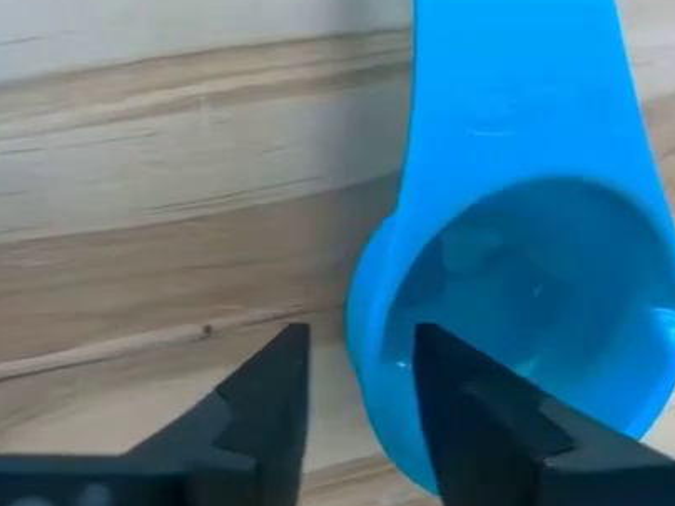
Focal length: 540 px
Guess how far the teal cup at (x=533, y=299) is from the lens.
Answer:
12 centimeters
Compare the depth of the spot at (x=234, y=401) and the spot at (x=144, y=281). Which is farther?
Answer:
the spot at (x=144, y=281)
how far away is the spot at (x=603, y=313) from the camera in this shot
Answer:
11 centimeters
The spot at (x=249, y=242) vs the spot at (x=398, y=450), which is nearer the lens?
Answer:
the spot at (x=398, y=450)
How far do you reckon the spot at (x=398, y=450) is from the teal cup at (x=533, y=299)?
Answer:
5 centimeters
